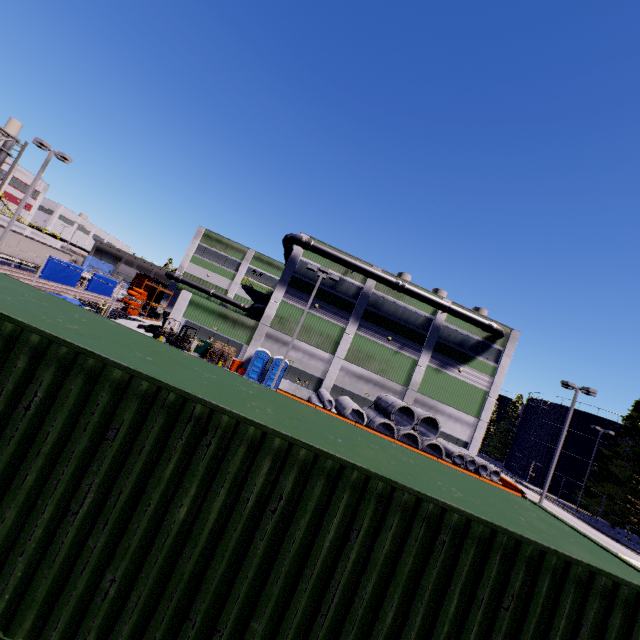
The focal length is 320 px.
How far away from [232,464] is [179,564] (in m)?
0.89

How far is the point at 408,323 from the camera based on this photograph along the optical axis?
32.8 m

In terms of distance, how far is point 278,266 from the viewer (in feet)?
158

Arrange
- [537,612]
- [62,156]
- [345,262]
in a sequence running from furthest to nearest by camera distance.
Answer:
[345,262] > [62,156] > [537,612]

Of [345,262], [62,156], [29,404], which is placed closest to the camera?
[29,404]

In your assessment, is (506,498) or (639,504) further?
(639,504)

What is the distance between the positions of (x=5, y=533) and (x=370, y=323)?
1208 inches

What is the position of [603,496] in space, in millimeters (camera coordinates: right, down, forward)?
(32364, 20149, 36531)

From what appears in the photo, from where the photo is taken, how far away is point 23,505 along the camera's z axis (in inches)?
103

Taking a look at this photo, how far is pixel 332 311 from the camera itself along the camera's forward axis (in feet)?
105

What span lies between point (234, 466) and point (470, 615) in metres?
2.43

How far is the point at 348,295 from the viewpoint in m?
32.4

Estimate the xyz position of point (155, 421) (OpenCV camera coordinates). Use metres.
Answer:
(-1.40, 0.86, 2.73)

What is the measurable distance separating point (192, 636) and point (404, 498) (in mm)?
2069

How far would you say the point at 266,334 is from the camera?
31297 mm

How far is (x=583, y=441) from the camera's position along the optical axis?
142 feet

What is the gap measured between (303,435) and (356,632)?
1.67 metres

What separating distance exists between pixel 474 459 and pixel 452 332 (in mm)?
12318

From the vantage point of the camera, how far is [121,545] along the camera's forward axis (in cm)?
262

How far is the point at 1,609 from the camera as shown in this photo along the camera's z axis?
254 centimetres

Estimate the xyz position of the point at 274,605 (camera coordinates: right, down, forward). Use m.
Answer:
(-0.38, 2.40, 2.70)

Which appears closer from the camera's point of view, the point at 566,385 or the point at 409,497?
the point at 409,497

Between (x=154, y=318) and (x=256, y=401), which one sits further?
(x=154, y=318)
